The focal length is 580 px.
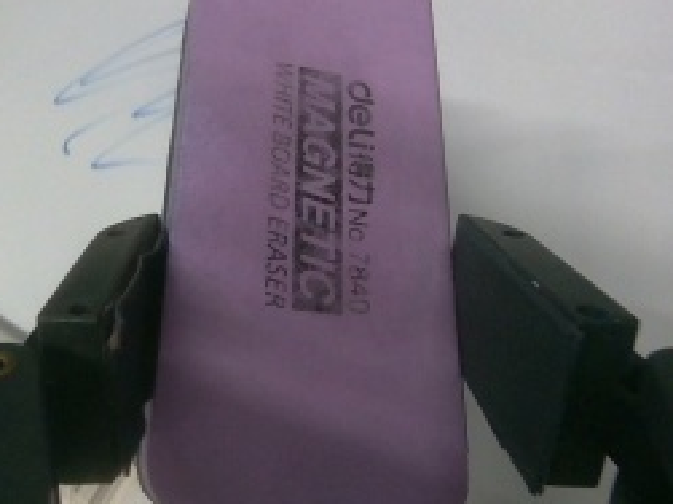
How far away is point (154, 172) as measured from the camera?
234mm

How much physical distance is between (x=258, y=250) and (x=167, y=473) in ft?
0.113

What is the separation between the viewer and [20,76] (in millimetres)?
296

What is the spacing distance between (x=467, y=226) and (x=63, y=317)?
0.063 meters

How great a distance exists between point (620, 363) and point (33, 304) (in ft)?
0.693

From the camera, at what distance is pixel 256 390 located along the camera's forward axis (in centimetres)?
8.4

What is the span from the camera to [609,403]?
7.5 centimetres

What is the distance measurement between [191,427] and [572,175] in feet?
0.492

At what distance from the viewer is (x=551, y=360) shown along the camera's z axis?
7.6 centimetres

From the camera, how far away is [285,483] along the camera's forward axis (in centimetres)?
8.2

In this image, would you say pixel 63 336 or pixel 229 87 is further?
pixel 229 87

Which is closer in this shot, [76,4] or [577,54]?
[577,54]

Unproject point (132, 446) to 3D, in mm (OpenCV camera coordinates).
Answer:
(-28, 26, 76)

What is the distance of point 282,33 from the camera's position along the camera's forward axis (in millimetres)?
106

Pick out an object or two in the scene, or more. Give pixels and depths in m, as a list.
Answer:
- purple eraser (312,218): 0.094 m

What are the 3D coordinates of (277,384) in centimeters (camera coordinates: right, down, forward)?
(-0.9, 1.9, 8.5)

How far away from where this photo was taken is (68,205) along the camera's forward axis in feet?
0.786

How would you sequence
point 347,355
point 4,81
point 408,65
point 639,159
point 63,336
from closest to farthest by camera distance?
point 63,336, point 347,355, point 408,65, point 639,159, point 4,81
